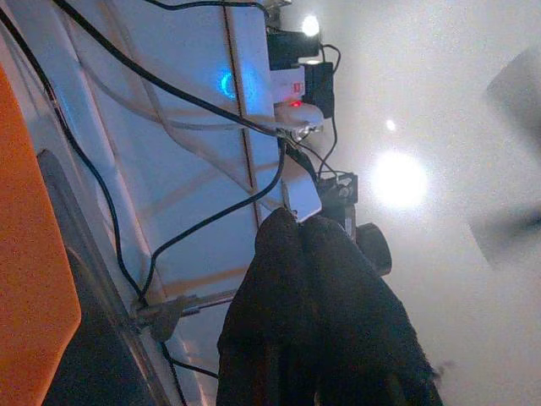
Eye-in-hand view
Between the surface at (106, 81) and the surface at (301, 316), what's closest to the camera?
The surface at (301, 316).
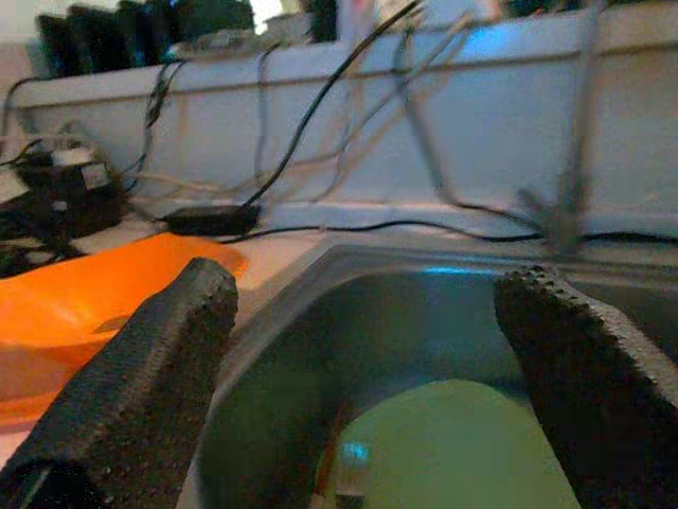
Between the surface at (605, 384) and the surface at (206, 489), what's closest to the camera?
The surface at (605, 384).
